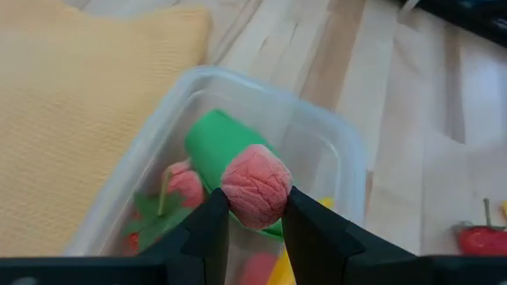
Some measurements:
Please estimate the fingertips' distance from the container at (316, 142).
10.1cm

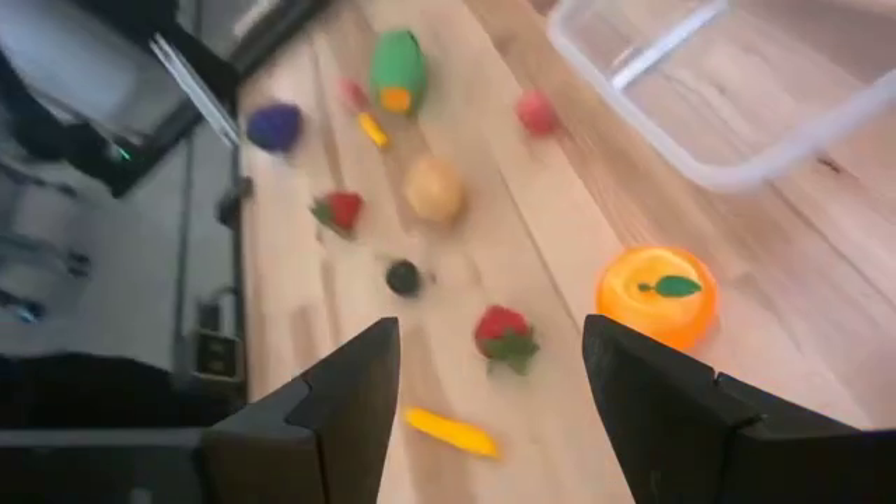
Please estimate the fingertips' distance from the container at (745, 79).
25.0cm

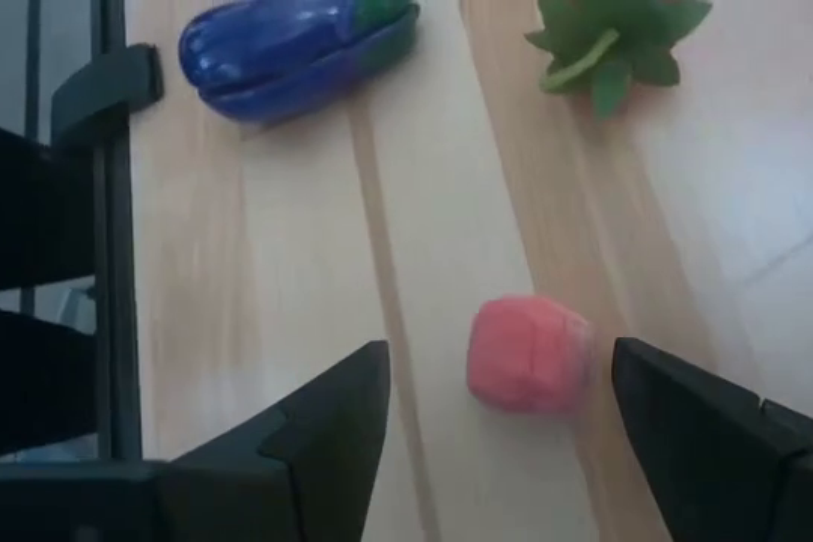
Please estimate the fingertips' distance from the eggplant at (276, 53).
10.7cm

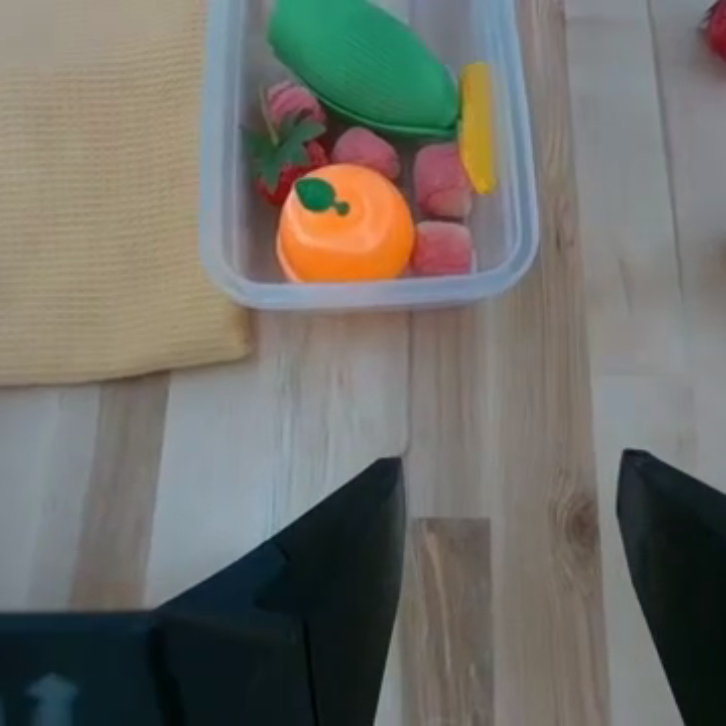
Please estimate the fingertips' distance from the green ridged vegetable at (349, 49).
22.6cm

